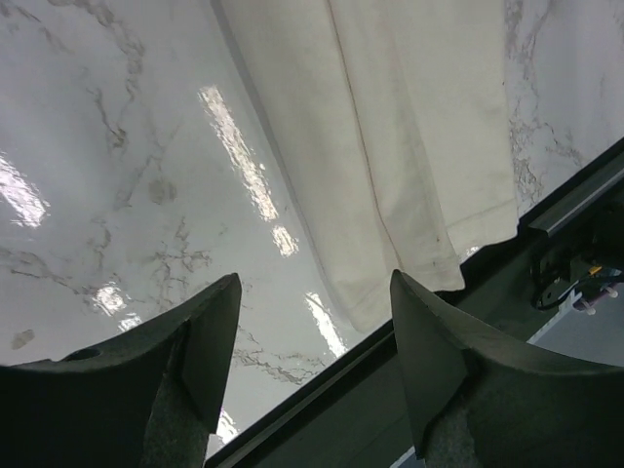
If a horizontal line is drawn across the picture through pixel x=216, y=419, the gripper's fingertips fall above it.
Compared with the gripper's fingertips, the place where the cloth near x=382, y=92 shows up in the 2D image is higher.
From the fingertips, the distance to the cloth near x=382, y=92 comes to 13.6 cm.
